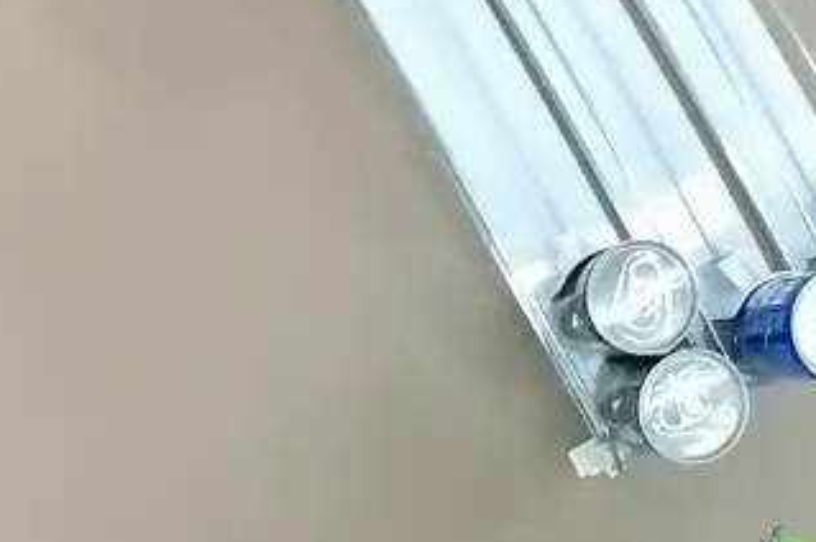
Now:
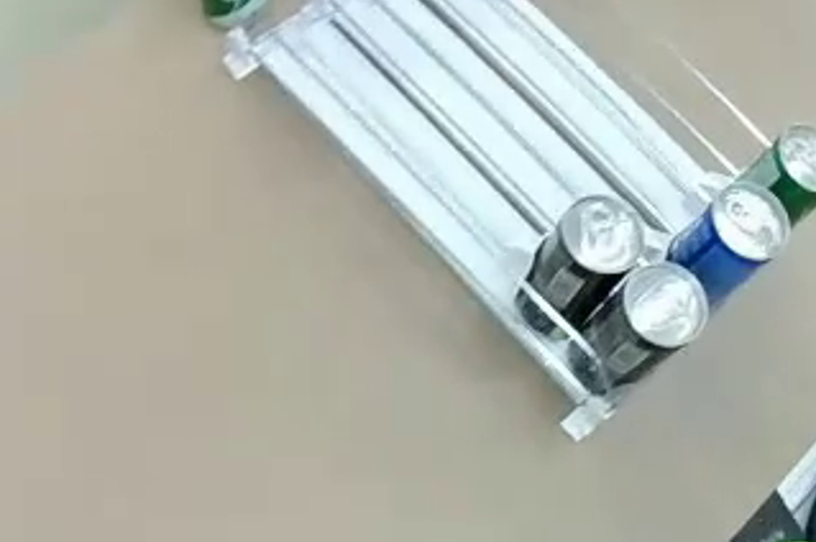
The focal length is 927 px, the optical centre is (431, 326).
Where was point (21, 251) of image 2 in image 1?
[12, 131]
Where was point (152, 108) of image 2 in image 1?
out of view
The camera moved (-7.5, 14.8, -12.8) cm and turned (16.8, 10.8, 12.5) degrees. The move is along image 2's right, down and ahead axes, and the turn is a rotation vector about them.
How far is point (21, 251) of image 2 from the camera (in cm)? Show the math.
In image 1: (12, 131)
Lens distortion: too large to triangulate
Depth ≈ 60.0 cm
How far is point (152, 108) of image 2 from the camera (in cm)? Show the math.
In image 1: out of view, so can't triangulate
Depth ≈ 65.1 cm
